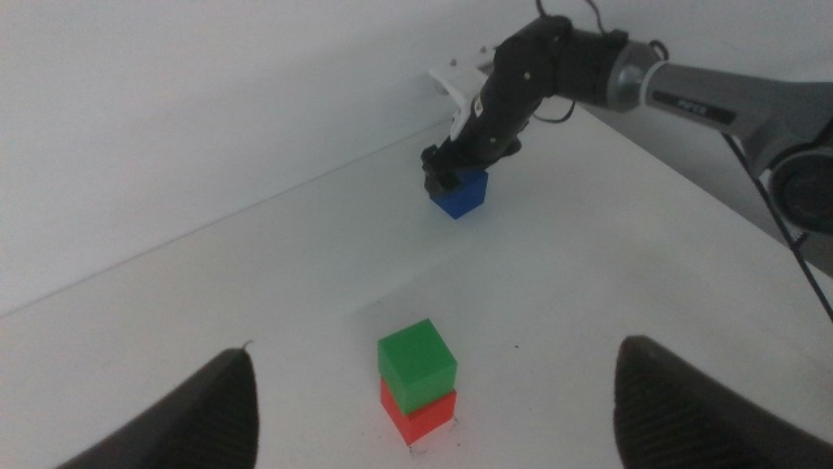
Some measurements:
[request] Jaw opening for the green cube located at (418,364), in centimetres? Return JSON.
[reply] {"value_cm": 6.2}
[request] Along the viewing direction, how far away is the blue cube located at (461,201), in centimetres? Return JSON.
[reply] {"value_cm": 72.6}
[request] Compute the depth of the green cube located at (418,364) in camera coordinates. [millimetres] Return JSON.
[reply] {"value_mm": 485}
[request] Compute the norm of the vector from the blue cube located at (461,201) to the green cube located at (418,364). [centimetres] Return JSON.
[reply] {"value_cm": 28.7}
